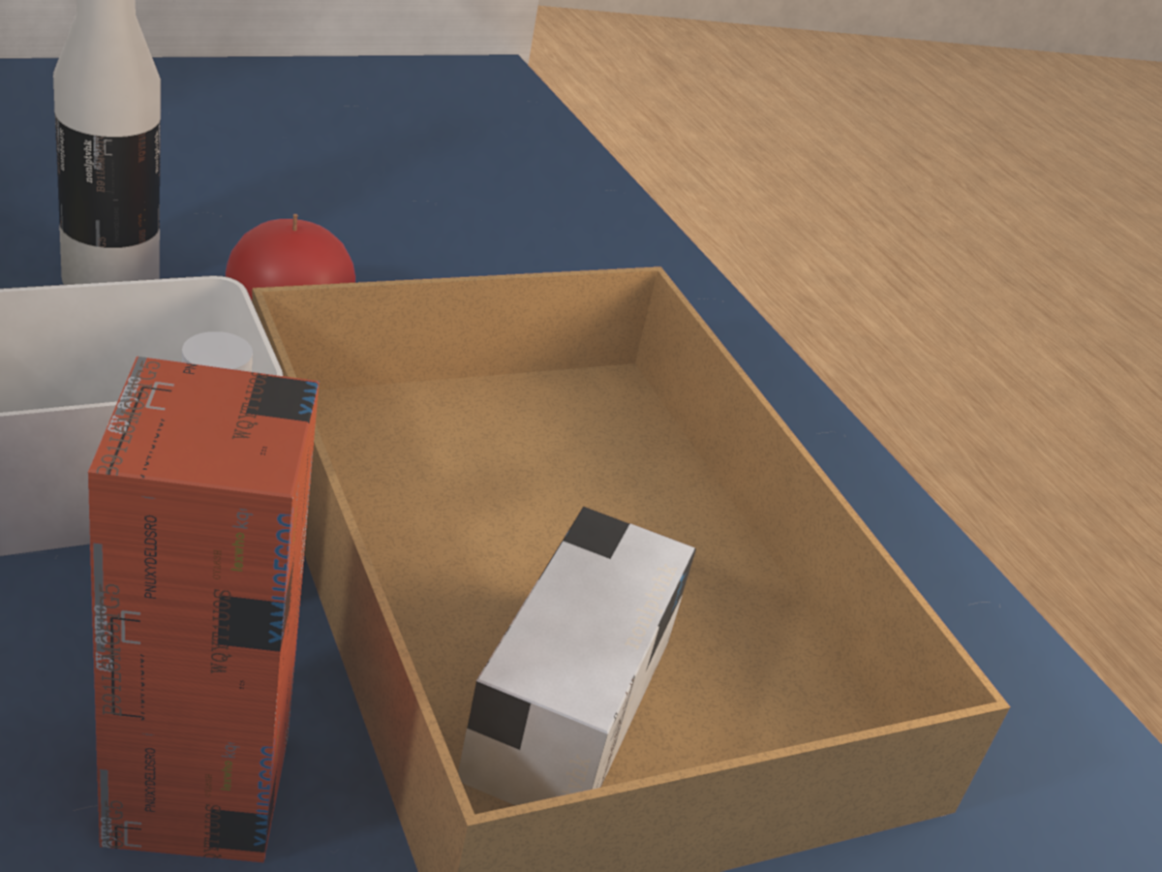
- What depth does the camera see the spot at (775, 378) at? A rough figure will do.
- Roughly 97 cm.
- Measured from the camera, is the box at (574, 662) farther than the spot at (575, 442)?
- Nope.
- Checking: how far is the spot at (216, 631) from my camera right now? A rough figure will do.
- Roughly 51 cm.
